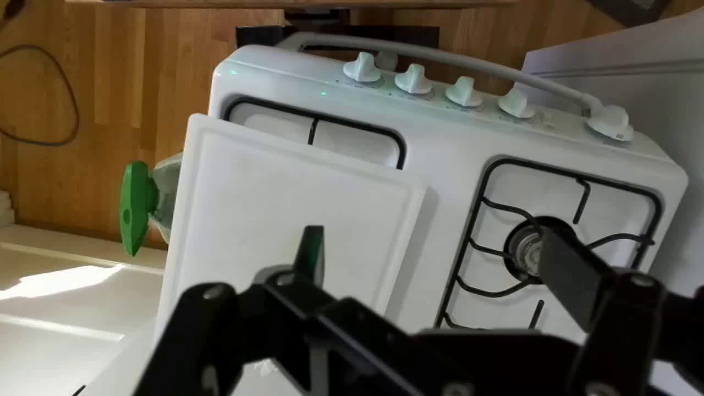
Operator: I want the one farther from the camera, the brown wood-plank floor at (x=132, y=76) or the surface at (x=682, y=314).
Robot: the brown wood-plank floor at (x=132, y=76)
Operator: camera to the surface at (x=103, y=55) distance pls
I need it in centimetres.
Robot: about 138.8 cm
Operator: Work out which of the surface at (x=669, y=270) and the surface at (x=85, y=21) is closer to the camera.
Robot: the surface at (x=669, y=270)
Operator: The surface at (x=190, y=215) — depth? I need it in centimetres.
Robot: about 49.9 cm
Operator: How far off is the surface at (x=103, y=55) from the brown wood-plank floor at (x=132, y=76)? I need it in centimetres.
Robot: about 11.8 cm
